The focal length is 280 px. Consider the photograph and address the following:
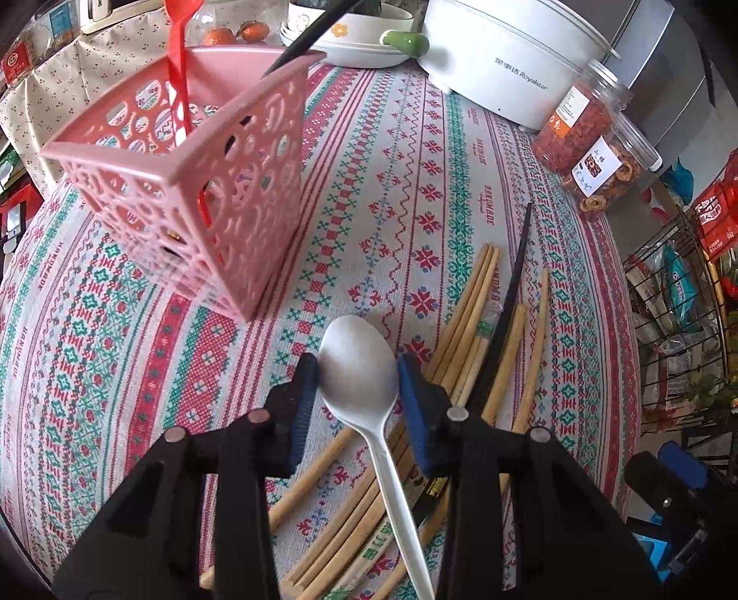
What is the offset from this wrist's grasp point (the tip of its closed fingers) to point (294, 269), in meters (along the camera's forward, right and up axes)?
(0.015, -0.032, 0.046)

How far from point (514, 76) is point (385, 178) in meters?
0.200

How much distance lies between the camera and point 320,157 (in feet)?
0.598

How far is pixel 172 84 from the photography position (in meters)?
0.074

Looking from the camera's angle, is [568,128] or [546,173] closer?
[568,128]

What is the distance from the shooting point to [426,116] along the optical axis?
23.0 centimetres

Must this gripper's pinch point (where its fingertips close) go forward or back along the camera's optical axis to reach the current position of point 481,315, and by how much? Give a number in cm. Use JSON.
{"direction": "forward", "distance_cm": 1.9}

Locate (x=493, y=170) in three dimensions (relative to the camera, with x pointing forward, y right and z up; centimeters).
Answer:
(21.3, 12.0, 10.6)

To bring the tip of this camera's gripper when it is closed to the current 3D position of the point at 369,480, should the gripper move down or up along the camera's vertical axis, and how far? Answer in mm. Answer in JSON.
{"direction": "down", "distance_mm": 49}

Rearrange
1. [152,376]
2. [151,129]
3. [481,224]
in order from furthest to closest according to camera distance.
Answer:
[481,224] > [152,376] > [151,129]

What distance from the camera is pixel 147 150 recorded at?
0.087 metres

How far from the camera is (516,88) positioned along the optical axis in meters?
0.206

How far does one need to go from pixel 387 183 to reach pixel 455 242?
2.38 inches

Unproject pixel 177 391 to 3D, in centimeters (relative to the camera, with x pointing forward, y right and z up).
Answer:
(10.9, -8.5, -4.8)

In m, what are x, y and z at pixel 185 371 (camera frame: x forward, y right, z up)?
(0.113, -0.081, -0.038)

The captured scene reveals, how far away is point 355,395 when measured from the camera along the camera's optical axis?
0.108 metres

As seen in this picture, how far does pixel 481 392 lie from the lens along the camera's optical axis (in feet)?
0.424

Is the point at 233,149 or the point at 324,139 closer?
the point at 233,149

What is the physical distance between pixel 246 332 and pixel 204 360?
25 millimetres

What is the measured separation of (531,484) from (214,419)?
0.405ft

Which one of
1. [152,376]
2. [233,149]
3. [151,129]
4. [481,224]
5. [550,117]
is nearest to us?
[233,149]

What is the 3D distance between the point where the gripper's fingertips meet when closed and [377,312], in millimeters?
29

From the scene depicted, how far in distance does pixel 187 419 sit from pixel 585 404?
239mm

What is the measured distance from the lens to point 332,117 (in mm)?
204

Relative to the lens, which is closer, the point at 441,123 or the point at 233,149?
the point at 233,149

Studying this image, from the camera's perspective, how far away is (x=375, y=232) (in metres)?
0.163
